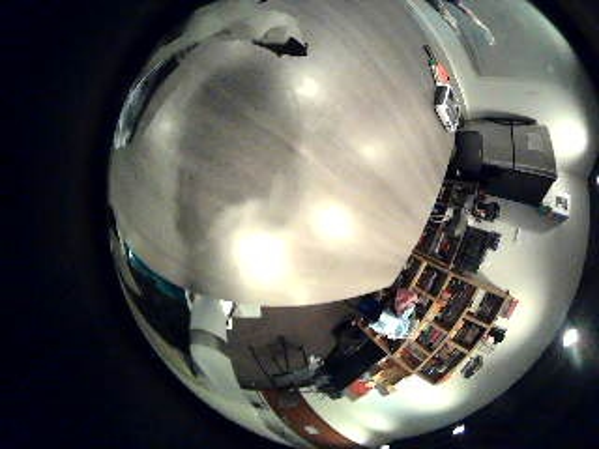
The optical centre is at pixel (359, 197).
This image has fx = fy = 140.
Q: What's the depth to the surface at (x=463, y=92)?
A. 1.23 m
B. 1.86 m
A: A
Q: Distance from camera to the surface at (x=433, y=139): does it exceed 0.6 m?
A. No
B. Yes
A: A
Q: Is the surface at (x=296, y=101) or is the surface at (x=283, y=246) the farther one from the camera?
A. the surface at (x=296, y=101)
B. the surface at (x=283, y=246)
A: B
